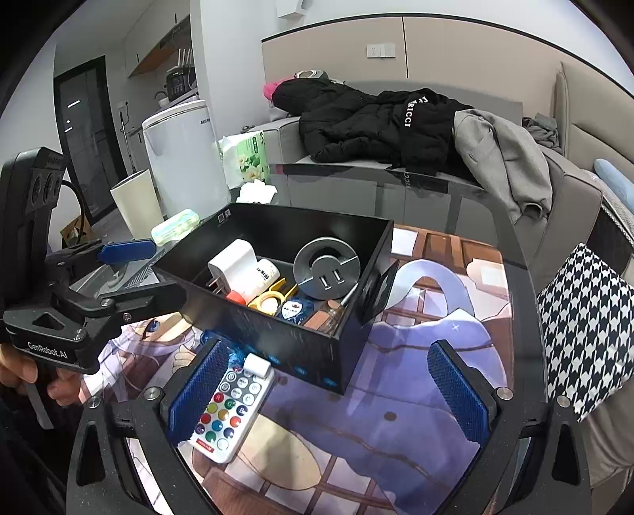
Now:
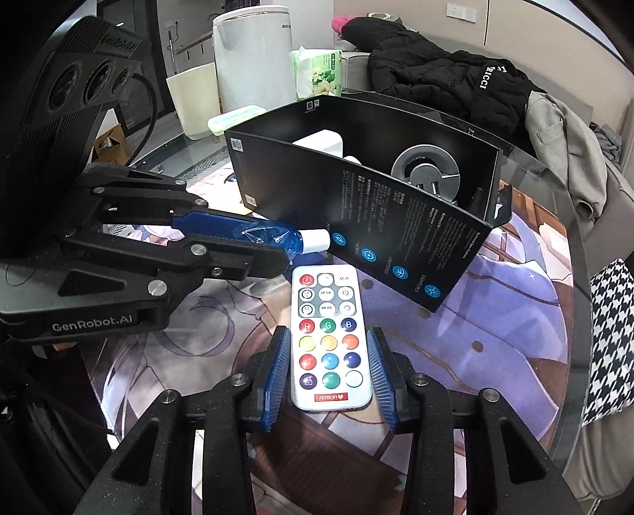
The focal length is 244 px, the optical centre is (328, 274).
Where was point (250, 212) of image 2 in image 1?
[189, 327]
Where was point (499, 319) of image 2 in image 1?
[414, 384]
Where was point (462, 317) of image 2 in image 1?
[372, 393]
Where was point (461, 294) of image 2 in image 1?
[370, 373]
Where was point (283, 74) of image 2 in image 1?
[211, 170]
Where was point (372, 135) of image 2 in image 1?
[279, 234]
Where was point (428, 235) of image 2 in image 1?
[301, 347]
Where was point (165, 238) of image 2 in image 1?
[130, 352]
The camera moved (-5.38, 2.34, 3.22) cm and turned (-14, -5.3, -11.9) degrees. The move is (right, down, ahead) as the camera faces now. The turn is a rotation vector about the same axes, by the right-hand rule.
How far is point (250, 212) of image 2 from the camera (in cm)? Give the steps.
In image 1: (189, 327)
Lens distortion: too large to triangulate
Depth by eye ≈ 19.6 cm
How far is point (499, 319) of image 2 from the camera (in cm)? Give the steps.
In image 1: (414, 384)
Lens distortion: too large to triangulate
Depth by eye ≈ 13.6 cm
